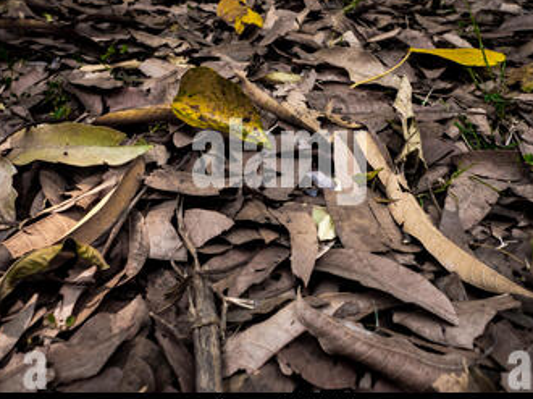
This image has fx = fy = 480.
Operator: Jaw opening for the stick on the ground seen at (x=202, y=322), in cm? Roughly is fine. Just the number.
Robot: 2
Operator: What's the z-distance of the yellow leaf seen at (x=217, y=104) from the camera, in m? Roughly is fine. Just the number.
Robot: 0.46
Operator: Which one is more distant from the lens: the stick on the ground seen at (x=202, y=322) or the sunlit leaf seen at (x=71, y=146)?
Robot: sunlit leaf
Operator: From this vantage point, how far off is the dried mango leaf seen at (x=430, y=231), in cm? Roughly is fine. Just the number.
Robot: 42
